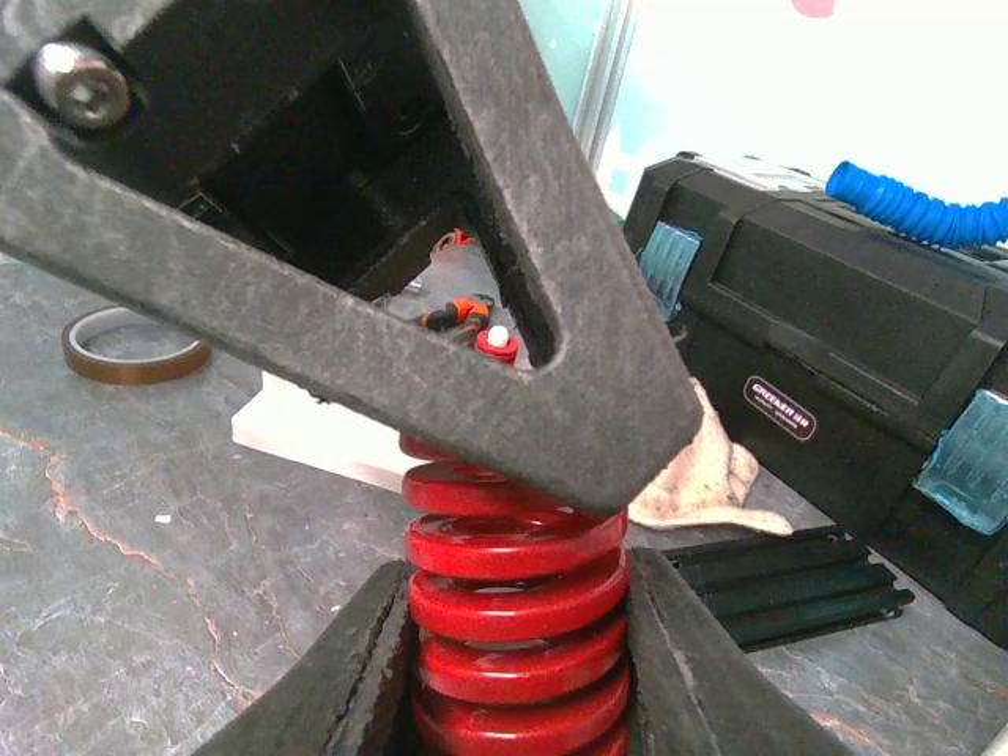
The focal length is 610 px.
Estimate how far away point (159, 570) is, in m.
0.29
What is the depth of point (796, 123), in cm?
60.0
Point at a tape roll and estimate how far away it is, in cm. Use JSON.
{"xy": [103, 369], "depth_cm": 39.5}
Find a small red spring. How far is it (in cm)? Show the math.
Location: (520, 581)
Opposite edges: (409, 597), (623, 594)
Span in pixels = √((623 - 409)² + (597 - 594)²) = 214 px
Actual span ≈ 2.7 cm
Distance from the camera = focal length × actual span / span in pixels = 610 × 2.7 / 214 = 7.7 cm
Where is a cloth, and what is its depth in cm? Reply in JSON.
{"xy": [701, 489], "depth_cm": 39.7}
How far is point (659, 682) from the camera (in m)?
0.07
